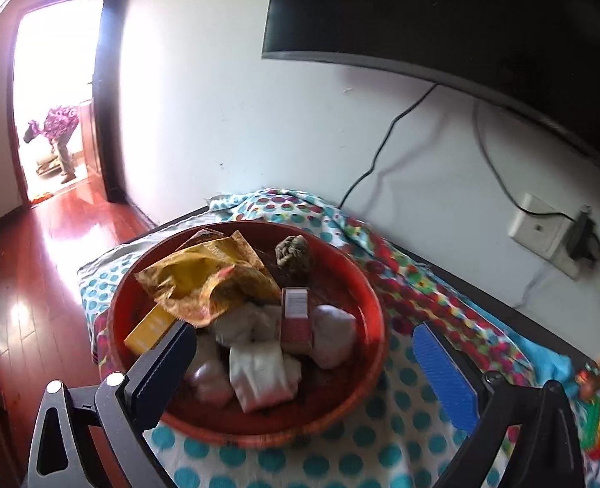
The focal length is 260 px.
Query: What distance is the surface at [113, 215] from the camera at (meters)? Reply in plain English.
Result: The depth of the surface at [113, 215] is 1.539 m.
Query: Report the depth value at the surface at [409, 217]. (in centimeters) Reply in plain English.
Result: From the viewpoint of this photo, the surface at [409, 217] is 45.2 cm away.
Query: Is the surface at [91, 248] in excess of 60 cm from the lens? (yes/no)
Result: yes
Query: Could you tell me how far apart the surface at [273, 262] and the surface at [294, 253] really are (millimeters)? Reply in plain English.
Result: The distance from the surface at [273, 262] to the surface at [294, 253] is 58 mm.
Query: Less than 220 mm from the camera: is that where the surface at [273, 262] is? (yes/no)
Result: no
